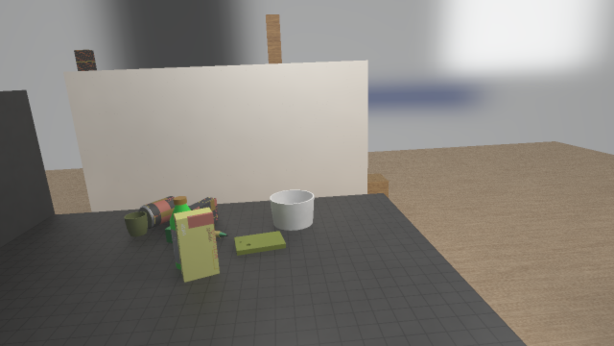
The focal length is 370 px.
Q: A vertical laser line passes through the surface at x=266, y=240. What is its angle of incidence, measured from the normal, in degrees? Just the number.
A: 0
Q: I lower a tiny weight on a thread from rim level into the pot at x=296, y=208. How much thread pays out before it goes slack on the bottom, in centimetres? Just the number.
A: 8
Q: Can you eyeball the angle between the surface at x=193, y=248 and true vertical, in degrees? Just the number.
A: 0
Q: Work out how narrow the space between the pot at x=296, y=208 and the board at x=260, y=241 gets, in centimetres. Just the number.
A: 3
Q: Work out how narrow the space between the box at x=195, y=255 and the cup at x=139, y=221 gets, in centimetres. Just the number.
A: 29
